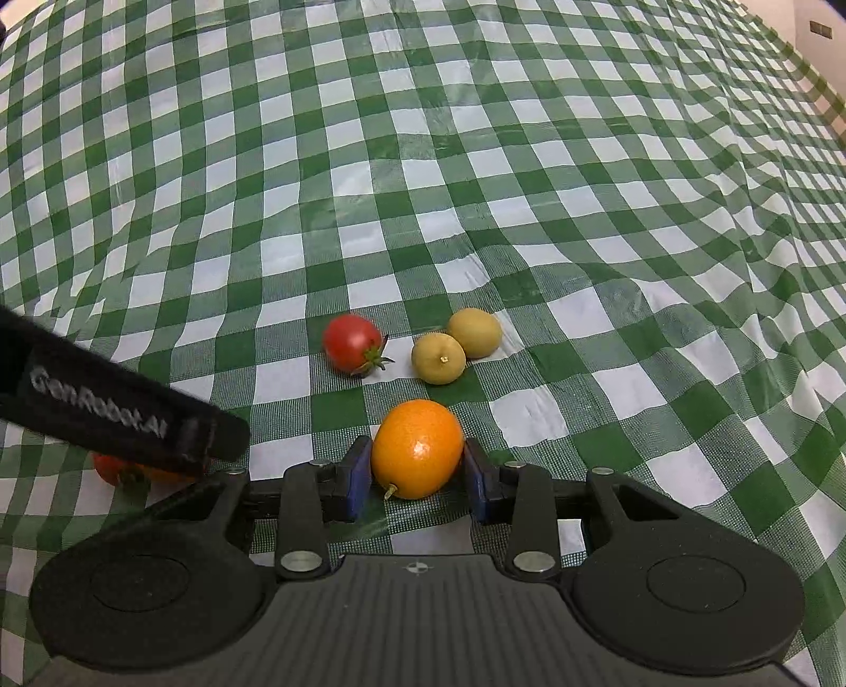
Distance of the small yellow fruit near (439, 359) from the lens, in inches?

7.7 inches

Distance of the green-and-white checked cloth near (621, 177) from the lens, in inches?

11.8 inches

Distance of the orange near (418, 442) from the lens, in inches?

5.2 inches

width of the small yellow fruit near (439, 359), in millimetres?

27 millimetres

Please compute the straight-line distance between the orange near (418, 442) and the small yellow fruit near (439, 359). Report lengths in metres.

0.071 metres

